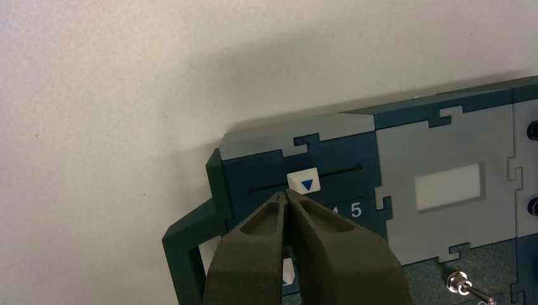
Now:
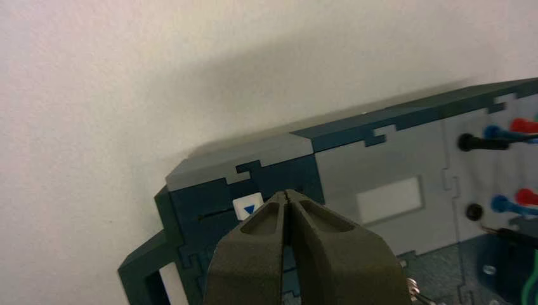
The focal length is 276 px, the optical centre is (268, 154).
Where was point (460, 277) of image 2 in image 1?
[514, 275]
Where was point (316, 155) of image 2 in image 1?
[377, 132]
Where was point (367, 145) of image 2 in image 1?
[431, 125]
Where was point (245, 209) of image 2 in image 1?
[303, 183]
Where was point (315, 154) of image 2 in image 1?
[376, 132]
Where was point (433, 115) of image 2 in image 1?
[504, 98]
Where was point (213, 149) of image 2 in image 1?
[254, 126]
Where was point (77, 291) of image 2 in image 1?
[106, 262]
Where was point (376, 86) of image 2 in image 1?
[427, 71]
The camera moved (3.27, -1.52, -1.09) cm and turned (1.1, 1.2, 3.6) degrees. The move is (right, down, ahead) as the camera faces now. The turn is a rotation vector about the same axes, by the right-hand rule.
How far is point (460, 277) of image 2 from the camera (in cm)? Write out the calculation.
In image 1: (514, 275)
Lens distortion: small
Without the rotation = (514, 275) rotated by (-1.1, -1.2, -3.6) degrees = (513, 264)
Disparity in x = 513 - 460 = 53 px
Pixels from centre = 513 - 268 = 245 px
Depth = (focal length · move right - pixels from centre · move ahead) / disparity = (276 · 3.27 - 245 · (-1.09)) / 53 = (902.52 - (-267.05)) / 53 = 1169.57 / 53 = 22.1 cm
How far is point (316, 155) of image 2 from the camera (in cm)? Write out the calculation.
In image 1: (377, 132)
Lens distortion: small
Without the rotation = (377, 132) rotated by (-1.1, -1.2, -3.6) degrees = (369, 131)
Disparity in x = 369 - 316 = 53 px
Pixels from centre = 369 - 268 = 101 px
Depth = (focal length · move right - pixels from centre · move ahead) / disparity = (276 · 3.27 - 101 · (-1.09)) / 53 = (902.52 - (-110.09)) / 53 = 1012.61 / 53 = 19.1 cm
